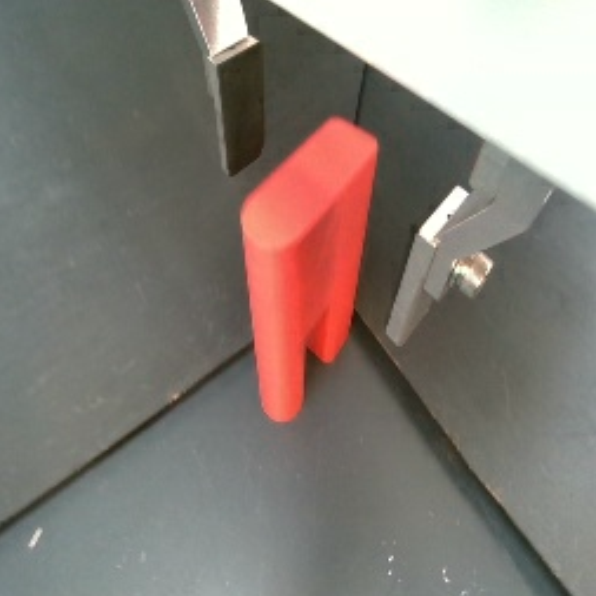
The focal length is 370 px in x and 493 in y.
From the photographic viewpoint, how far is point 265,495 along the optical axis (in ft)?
0.59

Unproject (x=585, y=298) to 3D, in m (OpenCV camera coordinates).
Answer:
(0.123, 0.000, 0.159)

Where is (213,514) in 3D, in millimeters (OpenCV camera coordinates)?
(-41, 78, 176)

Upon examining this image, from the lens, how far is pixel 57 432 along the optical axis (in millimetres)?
172

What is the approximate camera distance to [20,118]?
0.517 feet

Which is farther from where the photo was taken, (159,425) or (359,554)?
(159,425)

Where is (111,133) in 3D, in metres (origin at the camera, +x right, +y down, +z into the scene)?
(-0.089, -0.059, 0.174)

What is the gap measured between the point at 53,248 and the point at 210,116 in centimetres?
9.0

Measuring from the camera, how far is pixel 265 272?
12.6 centimetres

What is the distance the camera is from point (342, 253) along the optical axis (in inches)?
6.21

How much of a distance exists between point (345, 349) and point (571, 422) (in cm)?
11.0

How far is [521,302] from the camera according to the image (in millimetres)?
172

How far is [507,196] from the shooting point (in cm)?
9.0

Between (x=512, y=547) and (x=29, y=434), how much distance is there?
0.23 m

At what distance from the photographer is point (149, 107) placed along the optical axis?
18.0 centimetres

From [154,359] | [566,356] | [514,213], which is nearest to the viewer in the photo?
[514,213]

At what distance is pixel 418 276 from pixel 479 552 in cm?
11.8

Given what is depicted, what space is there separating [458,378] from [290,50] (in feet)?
0.53

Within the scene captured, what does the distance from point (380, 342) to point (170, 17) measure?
0.17 metres

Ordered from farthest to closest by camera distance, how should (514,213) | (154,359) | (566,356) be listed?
(154,359) > (566,356) > (514,213)

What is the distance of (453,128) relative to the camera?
0.20m

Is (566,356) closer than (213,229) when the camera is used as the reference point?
Yes

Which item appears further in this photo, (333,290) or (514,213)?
(333,290)
